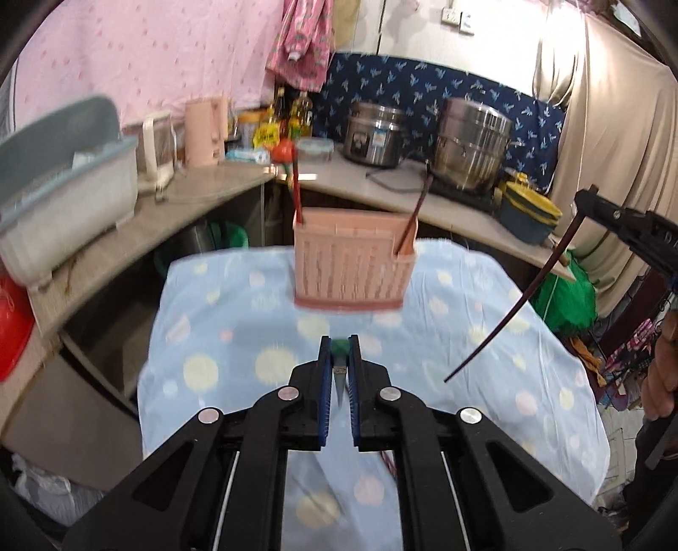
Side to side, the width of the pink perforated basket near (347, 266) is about 180 millimetres.
